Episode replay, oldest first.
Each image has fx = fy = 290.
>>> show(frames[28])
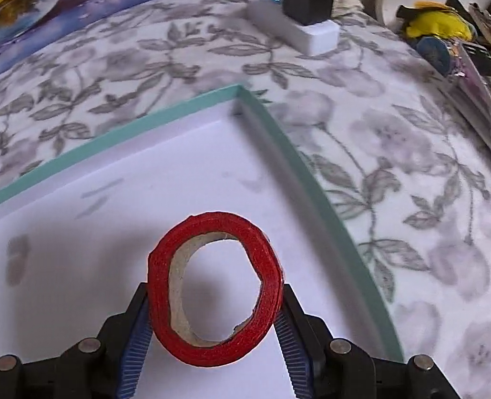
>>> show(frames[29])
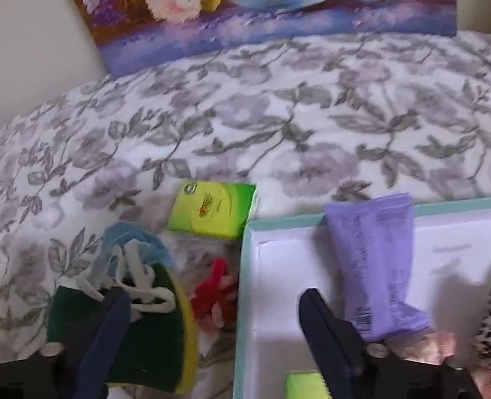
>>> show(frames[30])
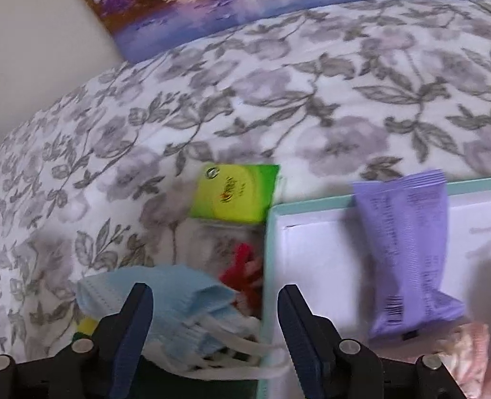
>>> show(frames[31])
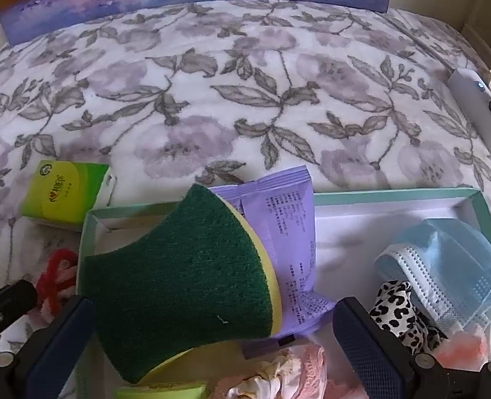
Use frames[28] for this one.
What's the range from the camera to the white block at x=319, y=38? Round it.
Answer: Approximately 10 in
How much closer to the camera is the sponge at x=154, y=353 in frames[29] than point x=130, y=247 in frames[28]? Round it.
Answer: 2 in
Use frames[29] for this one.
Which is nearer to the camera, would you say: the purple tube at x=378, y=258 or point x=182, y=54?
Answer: The purple tube at x=378, y=258
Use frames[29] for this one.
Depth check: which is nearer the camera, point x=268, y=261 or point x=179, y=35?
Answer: Point x=268, y=261
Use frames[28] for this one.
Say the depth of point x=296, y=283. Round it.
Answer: Approximately 7 in
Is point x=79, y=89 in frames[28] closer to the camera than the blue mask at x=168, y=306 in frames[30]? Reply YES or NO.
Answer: NO
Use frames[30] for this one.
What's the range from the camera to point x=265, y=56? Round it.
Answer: Approximately 13 in
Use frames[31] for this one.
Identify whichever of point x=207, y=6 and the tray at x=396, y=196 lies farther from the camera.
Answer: Point x=207, y=6
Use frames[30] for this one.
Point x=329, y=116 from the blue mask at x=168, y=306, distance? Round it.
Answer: Approximately 8 in
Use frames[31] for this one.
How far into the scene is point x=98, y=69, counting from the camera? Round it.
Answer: Approximately 10 in
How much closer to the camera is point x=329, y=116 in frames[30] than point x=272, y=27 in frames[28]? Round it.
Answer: 2 in
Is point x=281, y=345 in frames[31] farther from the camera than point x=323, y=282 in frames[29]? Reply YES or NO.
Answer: NO
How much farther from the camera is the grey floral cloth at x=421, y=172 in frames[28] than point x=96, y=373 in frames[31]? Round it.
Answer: 3 in
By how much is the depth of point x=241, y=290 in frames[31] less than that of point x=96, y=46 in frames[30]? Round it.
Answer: 13 in
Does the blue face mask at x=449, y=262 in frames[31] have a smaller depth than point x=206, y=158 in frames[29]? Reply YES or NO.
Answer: YES
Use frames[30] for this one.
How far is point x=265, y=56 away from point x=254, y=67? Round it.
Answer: Approximately 1 in
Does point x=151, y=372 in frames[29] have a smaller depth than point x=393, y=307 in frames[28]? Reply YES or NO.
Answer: YES
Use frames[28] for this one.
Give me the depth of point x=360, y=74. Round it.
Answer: Approximately 11 in
